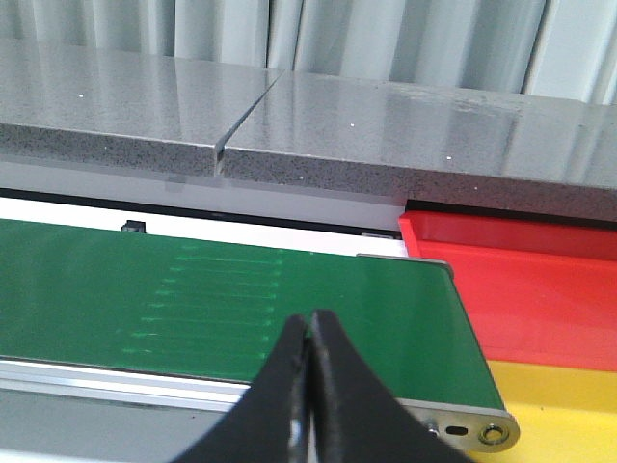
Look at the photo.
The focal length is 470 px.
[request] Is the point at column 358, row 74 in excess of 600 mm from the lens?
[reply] yes
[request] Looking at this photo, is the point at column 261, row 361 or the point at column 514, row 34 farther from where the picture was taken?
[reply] point at column 514, row 34
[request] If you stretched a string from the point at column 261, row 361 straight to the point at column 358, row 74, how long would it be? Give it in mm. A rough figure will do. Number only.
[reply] 953
